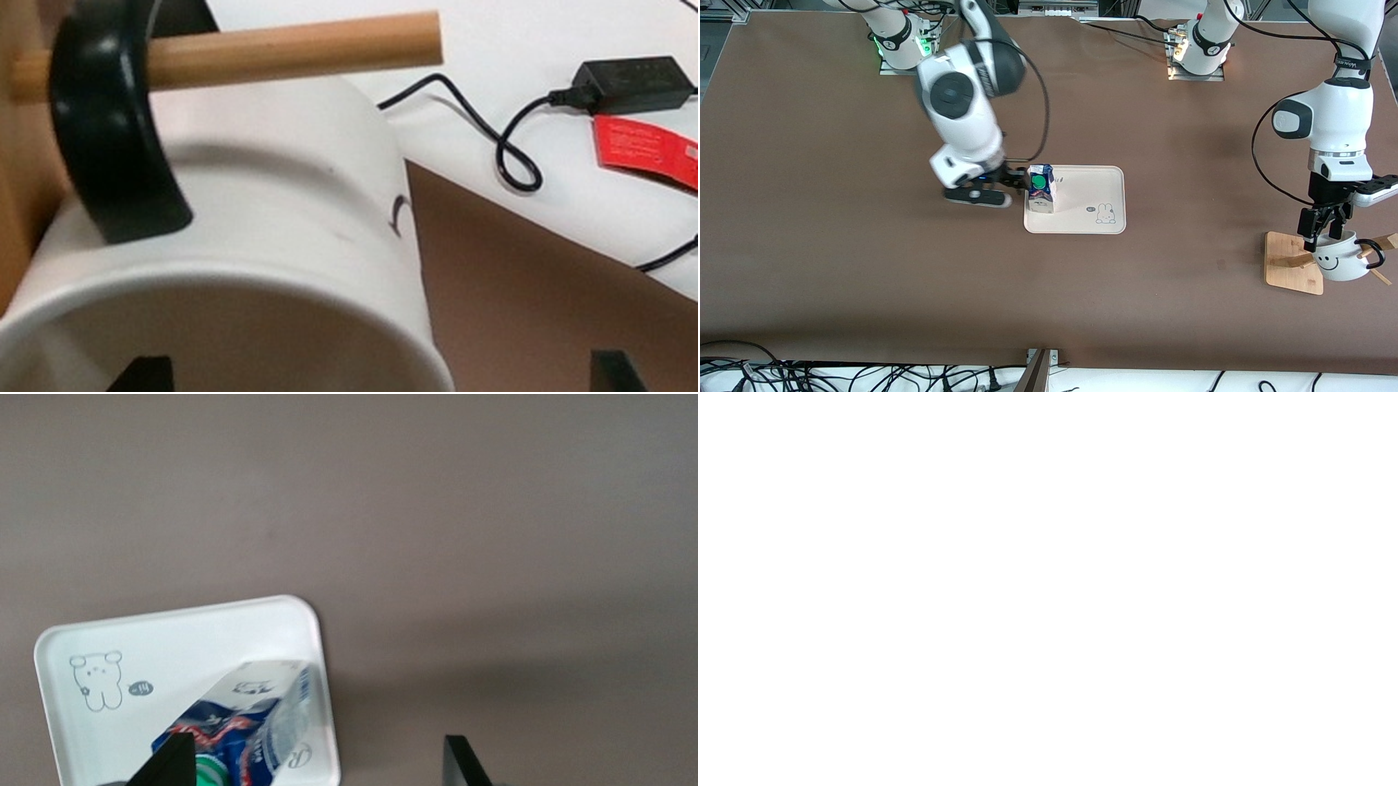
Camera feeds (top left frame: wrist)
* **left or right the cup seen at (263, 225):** left
